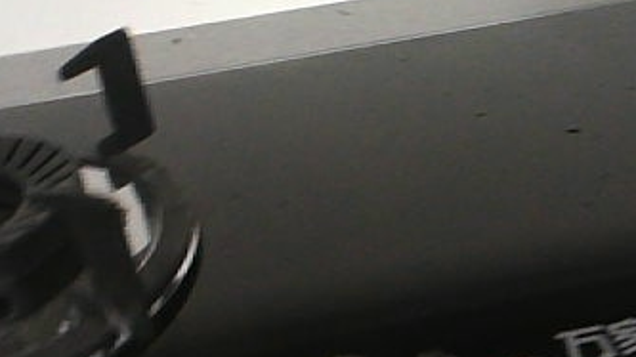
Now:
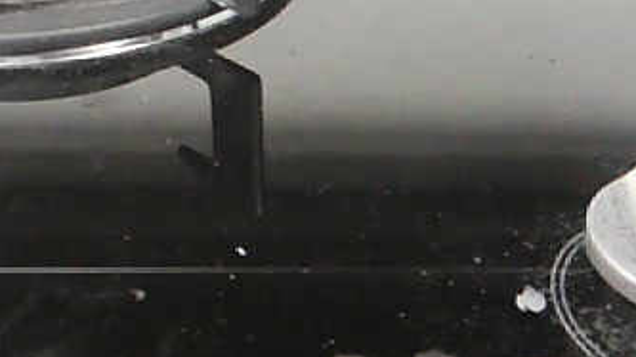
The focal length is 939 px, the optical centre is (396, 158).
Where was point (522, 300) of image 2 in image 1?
out of view
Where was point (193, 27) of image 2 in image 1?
[100, 354]
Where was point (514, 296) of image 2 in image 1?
out of view
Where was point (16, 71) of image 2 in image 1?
out of view
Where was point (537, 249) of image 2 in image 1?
out of view
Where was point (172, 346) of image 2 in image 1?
out of view
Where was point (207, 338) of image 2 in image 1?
out of view
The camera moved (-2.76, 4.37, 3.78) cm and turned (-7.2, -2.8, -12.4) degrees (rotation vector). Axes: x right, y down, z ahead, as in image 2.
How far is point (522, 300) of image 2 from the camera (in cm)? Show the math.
Match in image 1: out of view, so can't triangulate
Depth by eye ≈ 19.3 cm
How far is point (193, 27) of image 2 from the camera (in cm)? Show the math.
Match in image 1: (100, 354)
Lens distortion: small
Corrected for the turn = (100, 354) rotated by (7.2, 2.8, 12.4) degrees = (132, 171)
Shift in y = 171 - 27 = 144 px
Pixels from centre = 171 - 158 = 13 px
Depth = (focal length · move down - pixels from centre · move ahead) / shift = (939 · 4.37 - 13 · 3.78) / 144 = (4103.43 - 49.14) / 144 = 4054.29 / 144 = 28.2 cm
